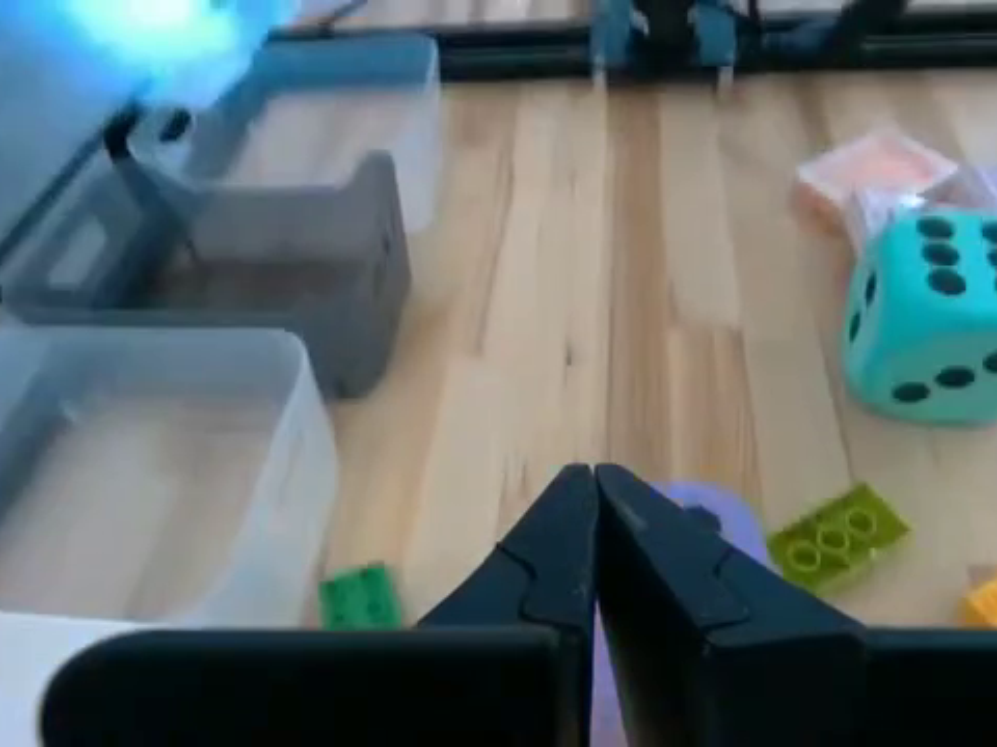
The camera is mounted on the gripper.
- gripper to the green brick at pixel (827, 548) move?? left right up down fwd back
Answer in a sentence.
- To land the fingertips on the green brick at pixel (827, 548), translate the gripper 11.8 cm right, 11.7 cm down and 15.7 cm forward.
